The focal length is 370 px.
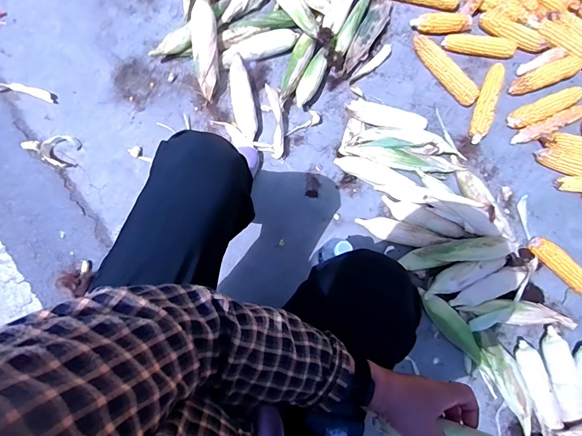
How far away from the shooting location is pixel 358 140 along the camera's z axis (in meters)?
0.926

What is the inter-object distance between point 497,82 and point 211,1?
0.772 meters

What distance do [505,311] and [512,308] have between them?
1.8 cm

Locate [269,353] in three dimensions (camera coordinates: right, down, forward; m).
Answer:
(-0.020, 0.126, 0.337)

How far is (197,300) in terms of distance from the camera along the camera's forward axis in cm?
31.0

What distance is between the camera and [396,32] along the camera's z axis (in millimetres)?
1032

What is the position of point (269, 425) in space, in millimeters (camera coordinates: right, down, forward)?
(-24, 233, 406)

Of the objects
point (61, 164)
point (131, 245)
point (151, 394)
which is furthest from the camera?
point (61, 164)

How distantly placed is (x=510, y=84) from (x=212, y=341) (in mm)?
1048

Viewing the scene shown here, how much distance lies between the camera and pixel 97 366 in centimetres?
20.2

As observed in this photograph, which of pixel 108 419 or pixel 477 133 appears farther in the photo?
pixel 477 133

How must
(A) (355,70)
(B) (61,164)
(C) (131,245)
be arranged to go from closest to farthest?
(C) (131,245)
(B) (61,164)
(A) (355,70)

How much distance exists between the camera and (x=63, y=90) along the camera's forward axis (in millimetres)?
946

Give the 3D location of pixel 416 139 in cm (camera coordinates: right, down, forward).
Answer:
(30.1, -18.9, 90.5)

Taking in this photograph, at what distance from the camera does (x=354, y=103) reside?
0.936 m

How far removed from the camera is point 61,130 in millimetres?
924

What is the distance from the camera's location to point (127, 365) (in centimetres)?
21.4

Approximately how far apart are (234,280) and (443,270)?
19.39 inches

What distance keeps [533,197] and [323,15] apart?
2.341ft

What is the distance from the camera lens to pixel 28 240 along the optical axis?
0.857 metres

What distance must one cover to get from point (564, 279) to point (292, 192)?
68.5 centimetres

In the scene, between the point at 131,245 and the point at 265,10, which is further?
the point at 265,10

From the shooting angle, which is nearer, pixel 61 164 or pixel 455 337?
pixel 455 337
